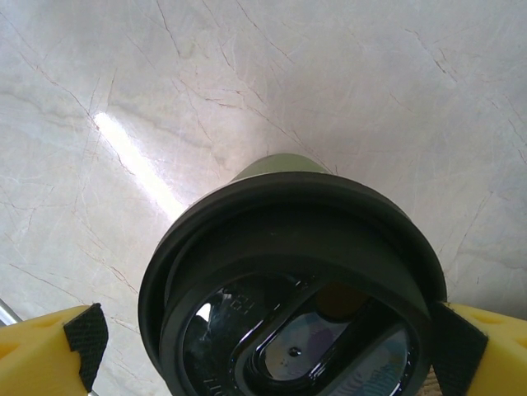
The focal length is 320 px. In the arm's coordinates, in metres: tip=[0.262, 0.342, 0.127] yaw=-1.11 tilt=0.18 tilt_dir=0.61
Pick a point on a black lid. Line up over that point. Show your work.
Black lid: at (292, 280)
Going straight down, the gripper lands at: (264, 321)
Offset right in the image ≈ 0.008 m
Offset up in the image ≈ 0.015 m
Image right, in the arm's axes = (cos(yaw), sin(yaw)) = (cos(-1.11), sin(-1.11)) = (0.445, -0.896)
Image up, in the arm's axes = (-sin(yaw), cos(yaw)) = (0.896, 0.445)
Move = offset right × image right + offset up × image up = 0.008 × (0.445, -0.896) + 0.015 × (0.896, 0.445) = (0.017, 0.000) m
New position = tip + move = (0.262, 0.342) + (0.017, 0.000) = (0.279, 0.342) m
Length of the move = √(0.017² + 0.000²) = 0.017 m
Lined up before moving (within 0.02 m)? 0.017 < 0.02, so yes
